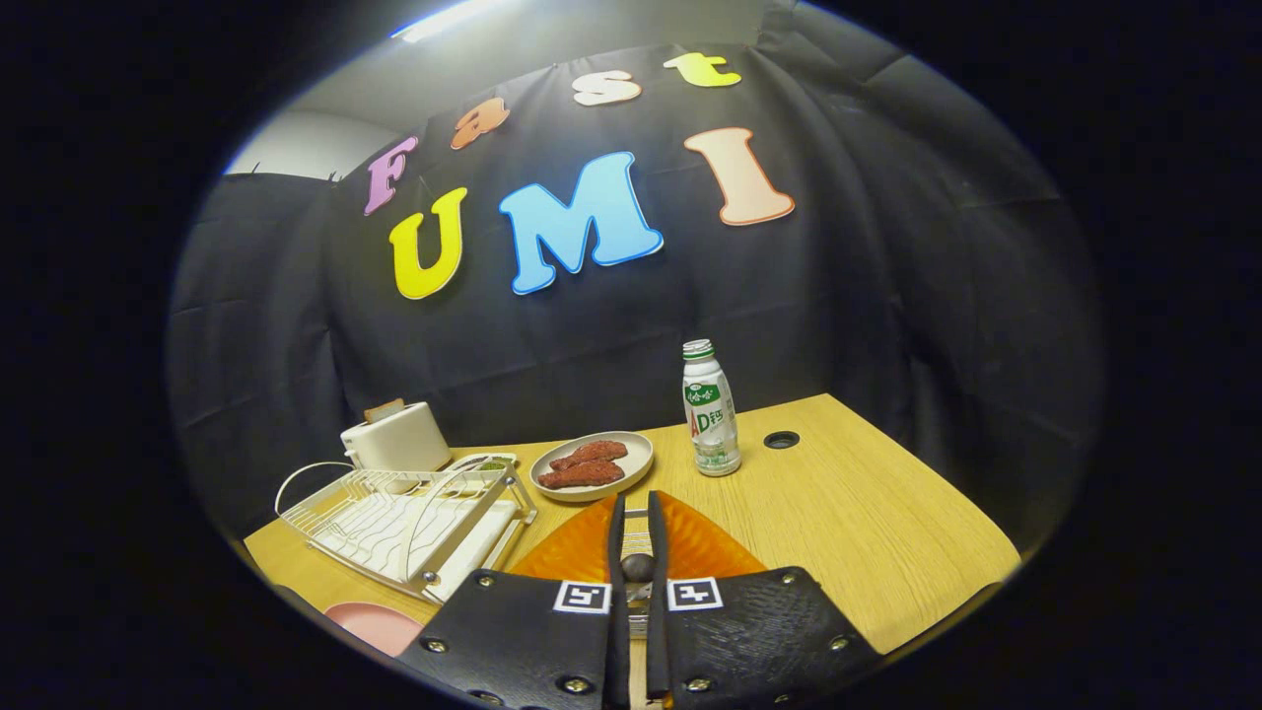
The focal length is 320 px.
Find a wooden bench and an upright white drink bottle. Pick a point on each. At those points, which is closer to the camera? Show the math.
Wooden bench: at (869, 513), depth ≈ 22.9 cm
Upright white drink bottle: at (713, 409), depth ≈ 38.3 cm
Compare the depths: 22.9 < 38.3
Closer to the camera: wooden bench
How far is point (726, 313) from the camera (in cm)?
61.2
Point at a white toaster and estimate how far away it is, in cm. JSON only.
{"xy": [396, 439], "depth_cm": 49.6}
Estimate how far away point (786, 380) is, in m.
0.616
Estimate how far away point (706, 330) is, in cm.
62.4
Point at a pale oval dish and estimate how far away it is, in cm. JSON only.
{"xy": [631, 456], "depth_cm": 51.5}
